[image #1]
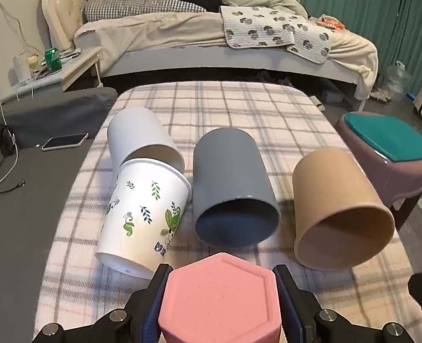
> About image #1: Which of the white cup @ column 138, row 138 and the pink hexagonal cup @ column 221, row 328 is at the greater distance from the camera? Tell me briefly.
Probably the white cup.
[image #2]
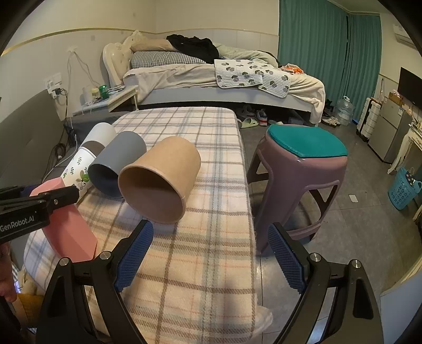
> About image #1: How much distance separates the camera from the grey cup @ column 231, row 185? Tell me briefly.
Somewhere near 171 mm.
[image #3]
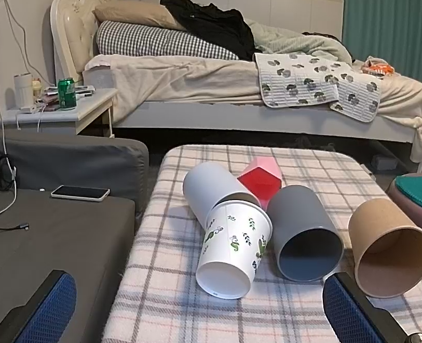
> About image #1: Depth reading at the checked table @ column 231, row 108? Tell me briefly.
About 400 mm from the camera.
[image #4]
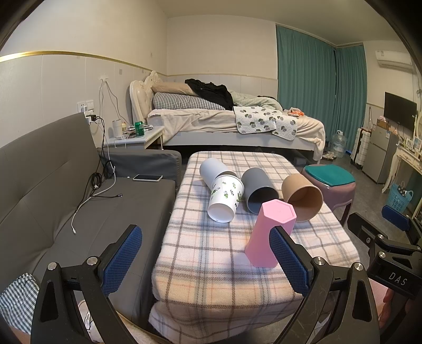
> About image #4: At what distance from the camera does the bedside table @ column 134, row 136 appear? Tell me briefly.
It's 1083 mm away.
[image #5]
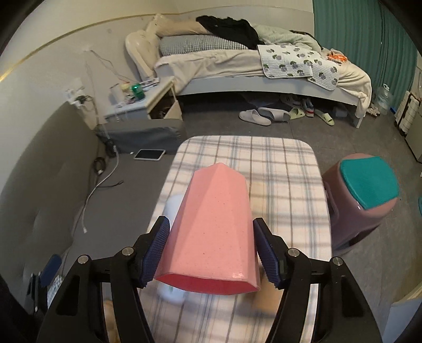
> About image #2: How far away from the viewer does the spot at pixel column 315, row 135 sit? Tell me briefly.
Looks like 473 mm.
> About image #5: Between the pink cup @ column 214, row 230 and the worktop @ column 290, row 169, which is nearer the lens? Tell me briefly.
The pink cup.
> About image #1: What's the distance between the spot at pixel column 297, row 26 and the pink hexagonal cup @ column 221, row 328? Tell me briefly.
Estimated: 1520 mm.
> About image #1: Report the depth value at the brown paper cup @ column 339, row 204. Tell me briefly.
Roughly 143 mm from the viewpoint.
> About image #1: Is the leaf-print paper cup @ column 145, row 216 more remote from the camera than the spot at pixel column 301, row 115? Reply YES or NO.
NO
